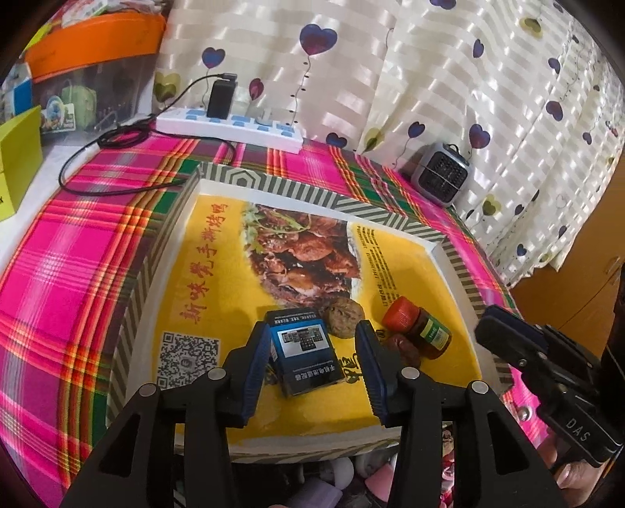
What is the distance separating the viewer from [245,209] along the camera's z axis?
0.741ft

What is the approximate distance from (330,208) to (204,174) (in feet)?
0.46

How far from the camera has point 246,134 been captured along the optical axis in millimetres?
332

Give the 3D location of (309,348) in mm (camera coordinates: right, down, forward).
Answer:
(-2, 49, 136)

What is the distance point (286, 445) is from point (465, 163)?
1.875 ft

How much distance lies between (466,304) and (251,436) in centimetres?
27.0

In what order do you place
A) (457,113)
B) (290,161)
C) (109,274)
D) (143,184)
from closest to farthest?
1. (109,274)
2. (143,184)
3. (290,161)
4. (457,113)

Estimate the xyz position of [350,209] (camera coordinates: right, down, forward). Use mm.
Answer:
(43, -63, 262)

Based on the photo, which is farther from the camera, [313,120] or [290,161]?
[313,120]

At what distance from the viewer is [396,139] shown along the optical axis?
1.484 feet

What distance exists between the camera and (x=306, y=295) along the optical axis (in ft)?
0.60

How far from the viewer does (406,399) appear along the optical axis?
0.219 feet

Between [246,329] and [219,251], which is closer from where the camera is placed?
[246,329]

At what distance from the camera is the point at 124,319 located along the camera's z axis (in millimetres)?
91

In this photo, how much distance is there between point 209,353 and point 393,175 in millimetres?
521

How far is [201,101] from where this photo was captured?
35.5 centimetres

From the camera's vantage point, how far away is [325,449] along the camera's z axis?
0.373ft

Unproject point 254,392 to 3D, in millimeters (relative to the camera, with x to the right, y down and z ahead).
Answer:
(-22, 48, 80)

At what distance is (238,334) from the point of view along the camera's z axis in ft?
0.47

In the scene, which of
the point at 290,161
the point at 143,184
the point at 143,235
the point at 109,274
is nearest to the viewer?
the point at 109,274

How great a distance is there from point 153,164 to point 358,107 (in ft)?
1.24

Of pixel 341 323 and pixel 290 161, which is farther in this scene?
pixel 290 161

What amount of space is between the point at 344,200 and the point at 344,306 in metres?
0.14
